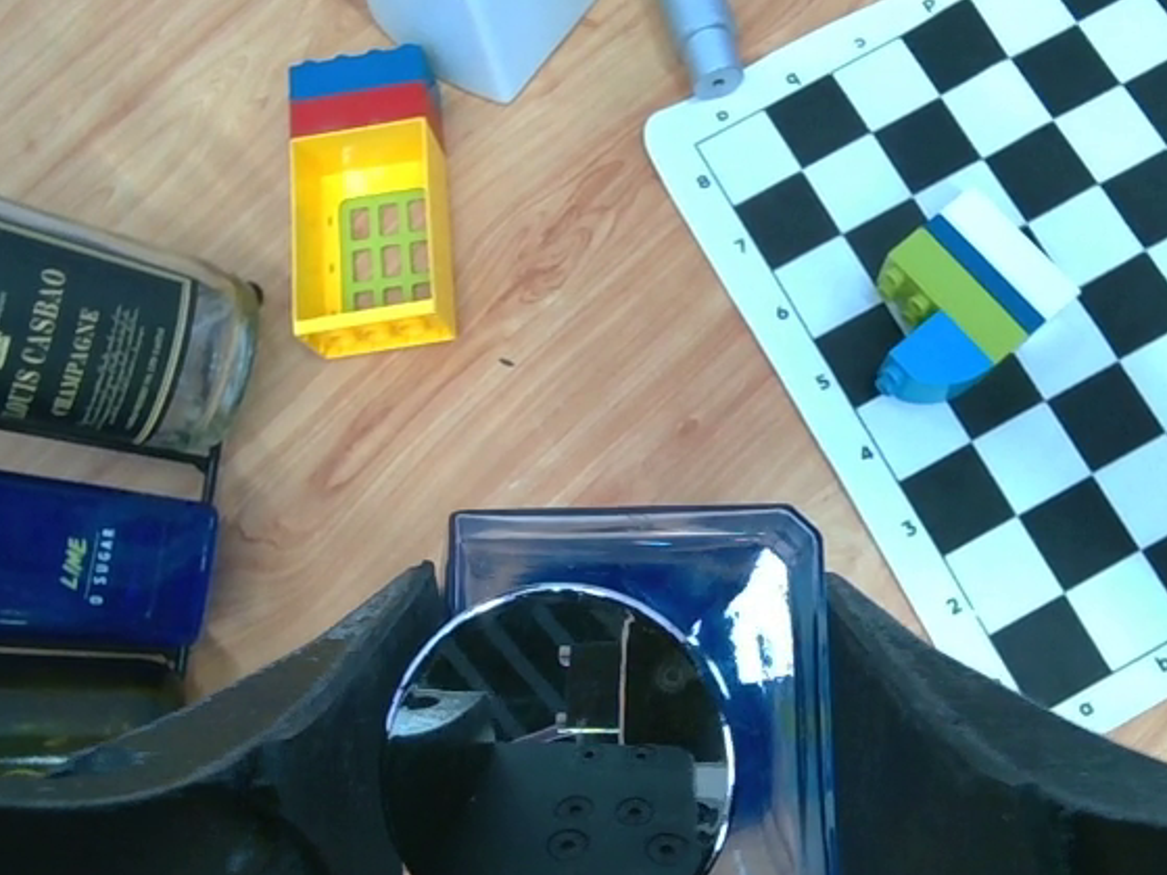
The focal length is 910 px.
Width of the yellow toy brick near (368, 172) please. No need to be exact.
Answer: Roughly 7 cm.
At what distance from the camera does the yellow toy brick near (368, 172) appear? No need to be exact.
Answer: 43 cm.
Longest side of the yellow toy brick near (368, 172) — how long? No need to be exact.
Answer: It measures roughly 10 cm.
What's the range from the camera to the black label near (55, 335)? No need to be exact.
Answer: I'd say 32 cm.
